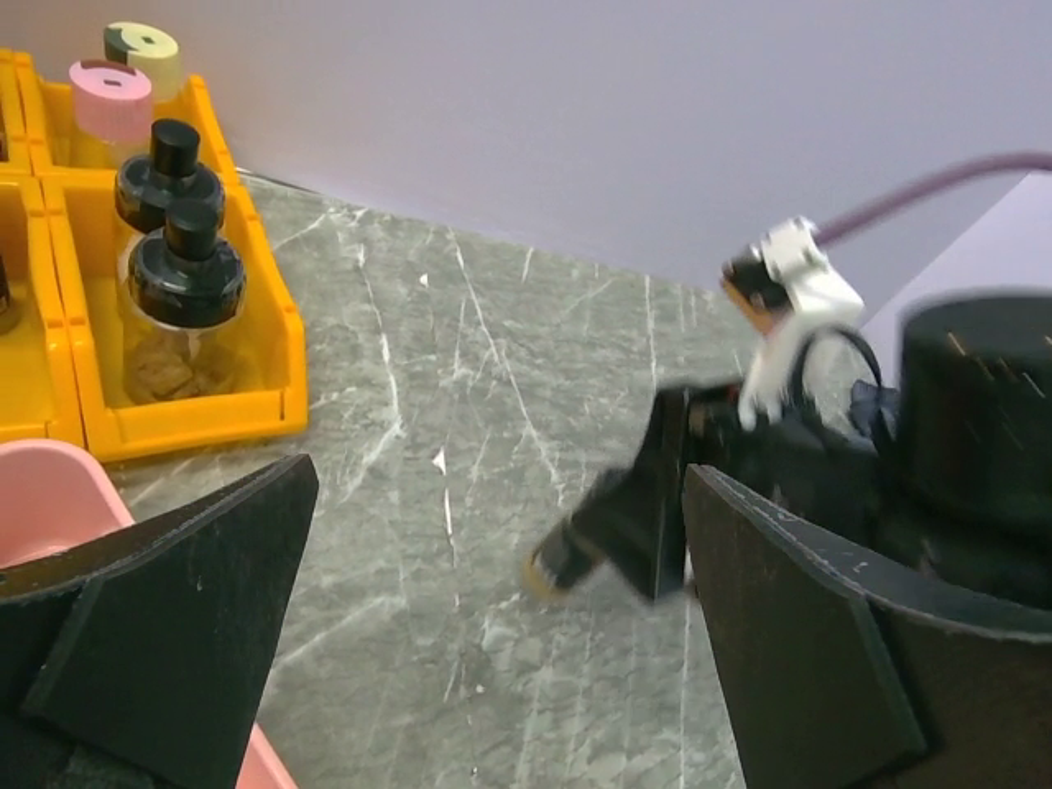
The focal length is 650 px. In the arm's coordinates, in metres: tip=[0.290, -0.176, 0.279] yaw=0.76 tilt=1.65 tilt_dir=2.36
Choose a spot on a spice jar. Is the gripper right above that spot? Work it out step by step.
Spice jar: pixel (184, 288)
Spot straight below the gripper: (296, 762)
Offset right in the picture ≈ -0.126 m
Offset up in the picture ≈ 0.185 m
Picture right, in the arm's axes = (cos(yaw), sin(yaw)) = (cos(0.76), sin(0.76)) = (0.725, 0.689)
Picture up, in the arm's axes = (-sin(yaw), cos(yaw)) = (-0.689, 0.725)
Move = offset right × picture right + offset up × picture up = -0.126 × (0.725, 0.689) + 0.185 × (-0.689, 0.725) = (-0.219, 0.047) m
New position = tip + move = (0.290, -0.176) + (-0.219, 0.047) = (0.071, -0.129) m
Length of the move = √((-0.219)² + 0.047²) = 0.224 m
Lined up (within 0.02 m)? 0.224 ≥ 0.02, so no
